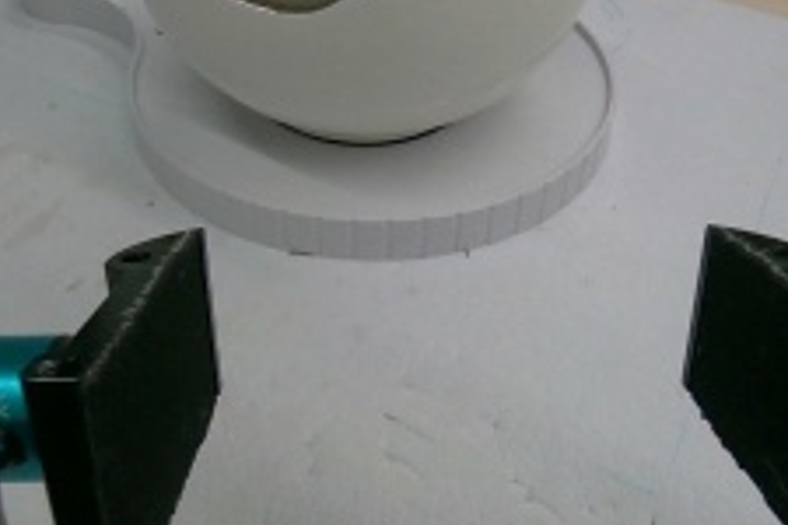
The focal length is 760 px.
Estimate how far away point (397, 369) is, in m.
0.20
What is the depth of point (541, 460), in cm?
17.9
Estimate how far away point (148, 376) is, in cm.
8.8
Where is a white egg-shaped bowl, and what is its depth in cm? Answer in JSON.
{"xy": [369, 68], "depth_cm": 18.7}
